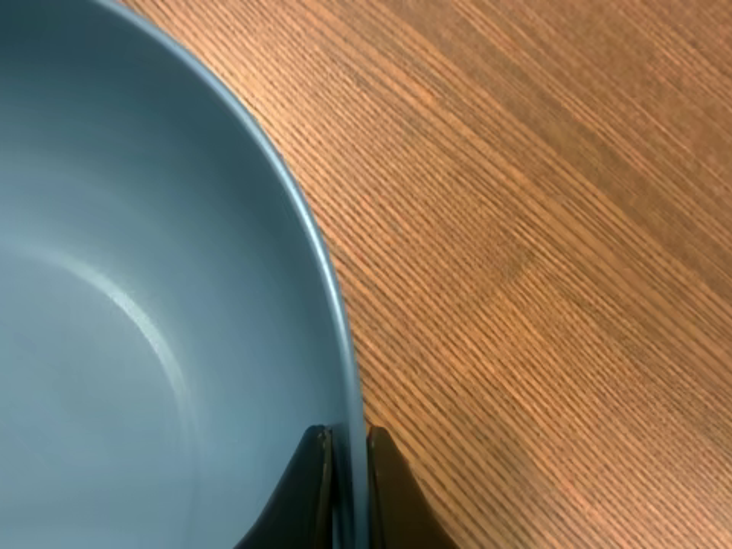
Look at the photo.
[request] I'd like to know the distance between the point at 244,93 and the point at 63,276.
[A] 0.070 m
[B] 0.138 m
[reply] A
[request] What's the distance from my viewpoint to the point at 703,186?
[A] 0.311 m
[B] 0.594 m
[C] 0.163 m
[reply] C
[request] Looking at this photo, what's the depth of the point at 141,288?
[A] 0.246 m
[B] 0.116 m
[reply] B
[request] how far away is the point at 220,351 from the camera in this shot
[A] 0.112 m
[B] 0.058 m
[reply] A
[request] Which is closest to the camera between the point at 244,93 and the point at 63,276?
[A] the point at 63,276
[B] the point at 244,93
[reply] A
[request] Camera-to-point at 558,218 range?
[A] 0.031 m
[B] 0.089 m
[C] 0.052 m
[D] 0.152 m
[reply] D
